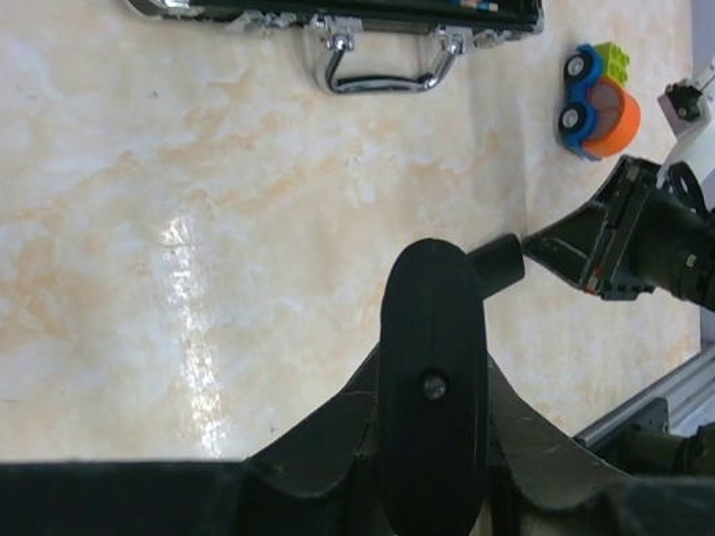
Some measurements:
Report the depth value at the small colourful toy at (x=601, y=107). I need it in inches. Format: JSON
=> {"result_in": 20.2}
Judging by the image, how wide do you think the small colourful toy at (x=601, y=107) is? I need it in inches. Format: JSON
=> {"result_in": 2.4}
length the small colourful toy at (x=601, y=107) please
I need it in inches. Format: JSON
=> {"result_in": 4.0}
